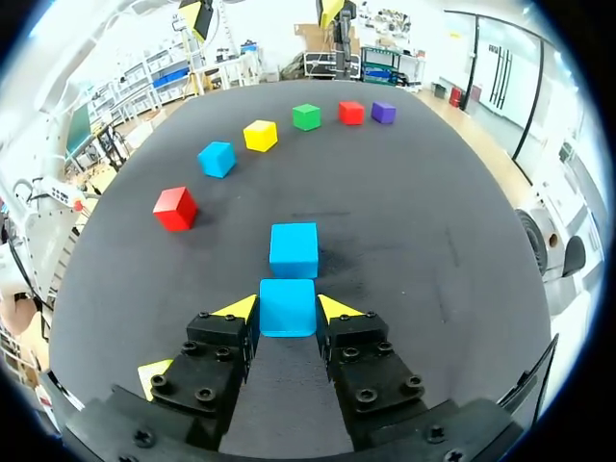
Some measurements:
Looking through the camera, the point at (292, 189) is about 20.3 centimetres away.
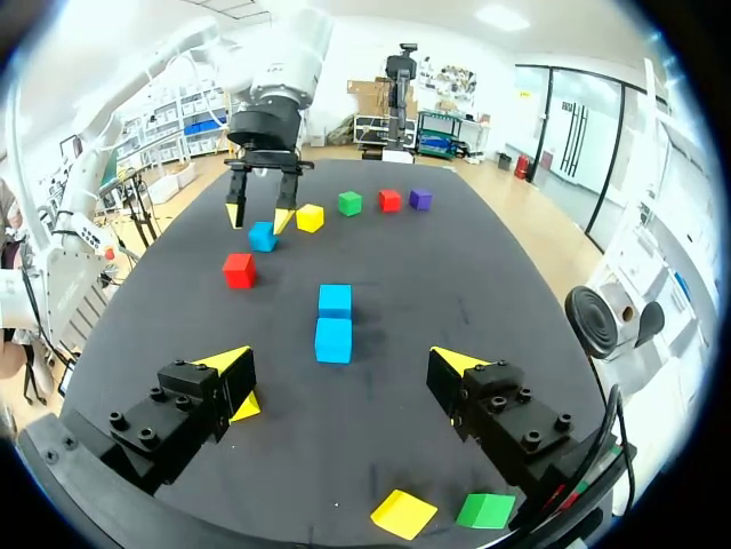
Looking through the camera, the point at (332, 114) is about 357.2 centimetres away.
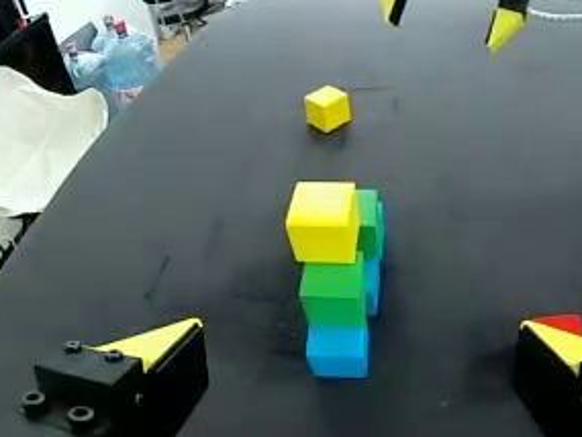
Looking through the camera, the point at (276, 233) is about 32.8 centimetres away.
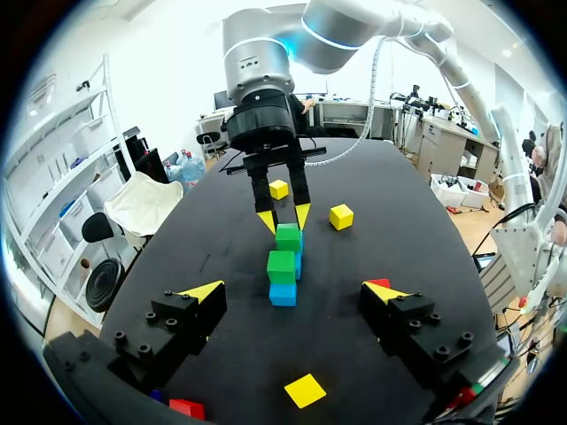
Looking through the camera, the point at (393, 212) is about 35.0 centimetres away.
